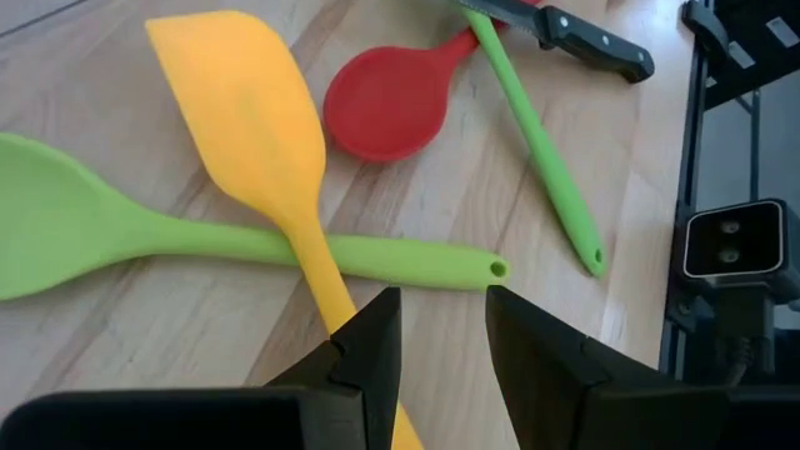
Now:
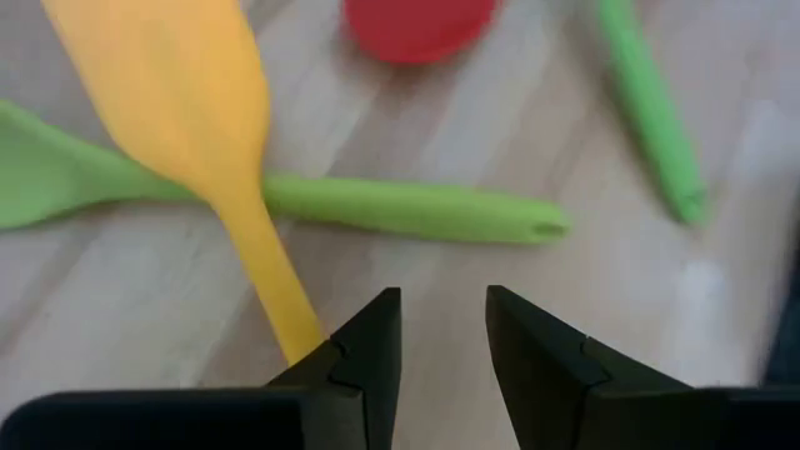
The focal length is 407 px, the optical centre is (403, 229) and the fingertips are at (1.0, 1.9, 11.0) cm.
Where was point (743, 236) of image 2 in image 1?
[634, 284]
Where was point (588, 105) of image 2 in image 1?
[516, 186]
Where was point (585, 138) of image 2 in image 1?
[516, 211]
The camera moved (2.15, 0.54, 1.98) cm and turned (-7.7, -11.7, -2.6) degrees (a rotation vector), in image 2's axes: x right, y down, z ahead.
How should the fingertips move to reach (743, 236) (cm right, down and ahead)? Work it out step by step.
Same point in image 1: (634, 284)
Lens distortion: small, but the shift is too small to rely on once the turn is undone
Depth: about 16.8 cm
Right of the camera: about 14.3 cm
Down from the camera: about 0.3 cm
From the fingertips = (right, down, depth) - fingertips = (14.3, 0.3, 16.8) - (1.0, 1.9, 11.0) = (13.3, -1.6, 5.8) cm
Would the fingertips close on that exact spot? no
